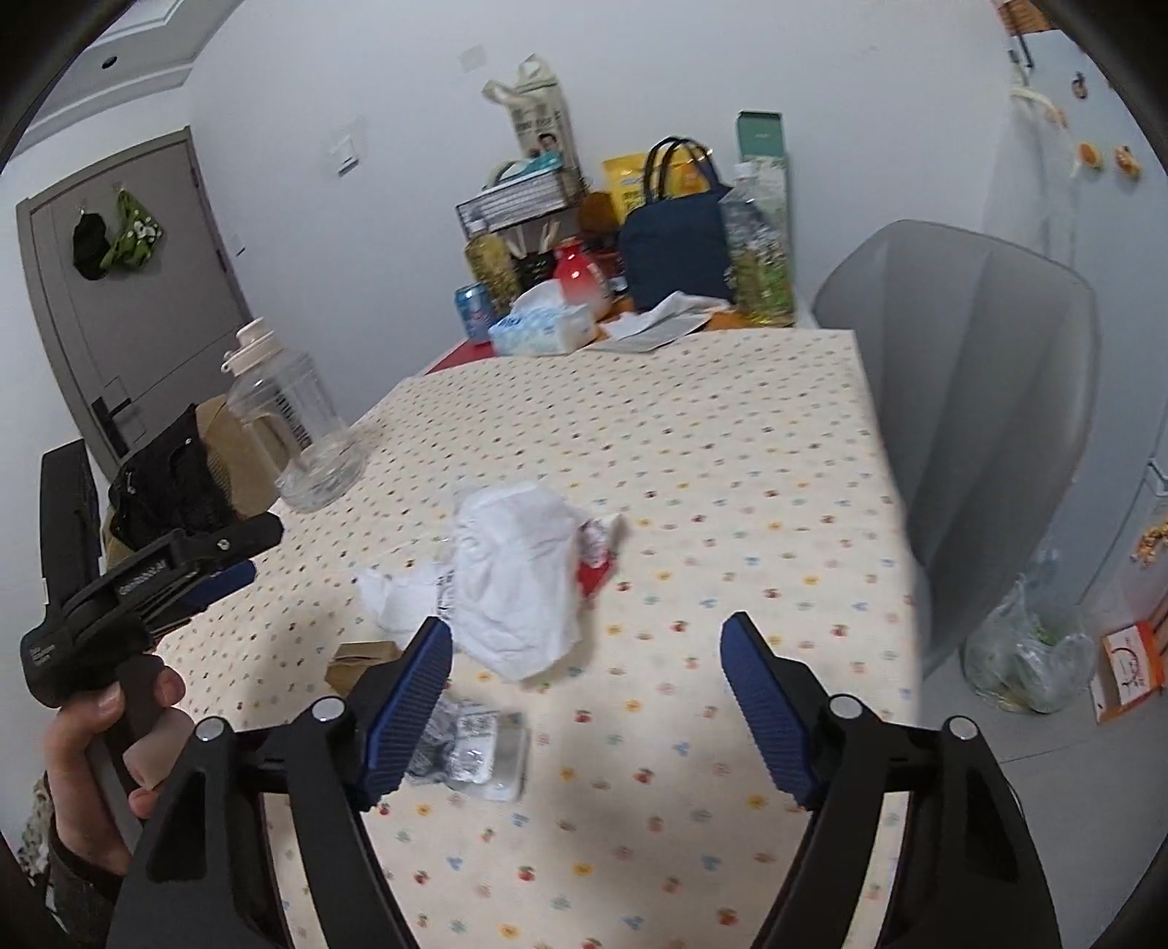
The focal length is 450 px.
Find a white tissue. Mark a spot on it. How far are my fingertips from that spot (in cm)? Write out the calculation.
Where the fingertips would meet: pixel (588, 624), depth ≈ 12.9 cm
White tissue: pixel (517, 539), depth ≈ 23.5 cm
Ahead = object depth - fingertip depth = 23.5 - 12.9 = 10.6 cm
Right of the fingertips ≈ -3.6 cm
Down from the fingertips ≈ -1.6 cm
Straight-line distance = sqrt(ahead^2 + right^2 + down^2) = sqrt(10.6^2 + (-3.6)^2 + (-1.6)^2) = 11.3 cm
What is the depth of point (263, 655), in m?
0.293
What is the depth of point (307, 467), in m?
0.441
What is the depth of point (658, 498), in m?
0.326
